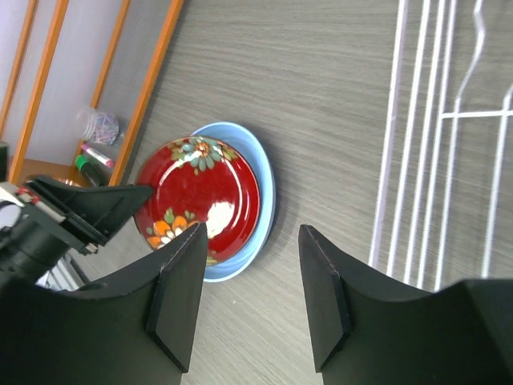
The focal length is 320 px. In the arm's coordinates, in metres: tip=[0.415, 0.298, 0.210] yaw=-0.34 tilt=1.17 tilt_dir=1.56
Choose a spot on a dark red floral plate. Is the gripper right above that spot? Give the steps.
Dark red floral plate: pixel (202, 180)
Where the gripper would land: (372, 240)
Offset right in the image: about -0.187 m
Offset up in the image: about 0.073 m
Image right, in the arm's axes = (cos(yaw), sin(yaw)) = (cos(-0.34), sin(-0.34)) = (0.943, -0.333)
Image up, in the arm's axes = (-sin(yaw), cos(yaw)) = (0.333, 0.943)
Move = offset right * image right + offset up * image up = -0.187 * (0.943, -0.333) + 0.073 * (0.333, 0.943) = (-0.152, 0.131) m
Target = tip + move = (0.415, 0.298) + (-0.152, 0.131) = (0.263, 0.429) m
Distance to move = sqrt((-0.152)^2 + 0.131^2) = 0.201 m
Lined up (within 0.02 m)? 0.201 >= 0.02, so no
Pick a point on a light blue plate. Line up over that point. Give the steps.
Light blue plate: pixel (234, 134)
Where the gripper would land: (372, 240)
Offset right in the image: about -0.155 m
Offset up in the image: about 0.133 m
Image right, in the arm's axes = (cos(yaw), sin(yaw)) = (cos(-0.34), sin(-0.34)) = (0.943, -0.333)
Image up, in the arm's axes = (-sin(yaw), cos(yaw)) = (0.333, 0.943)
Move = offset right * image right + offset up * image up = -0.155 * (0.943, -0.333) + 0.133 * (0.333, 0.943) = (-0.102, 0.177) m
Target = tip + move = (0.415, 0.298) + (-0.102, 0.177) = (0.313, 0.475) m
Distance to move = sqrt((-0.102)^2 + 0.177^2) = 0.204 m
Already lined up (within 0.02 m)? 0.204 >= 0.02, so no
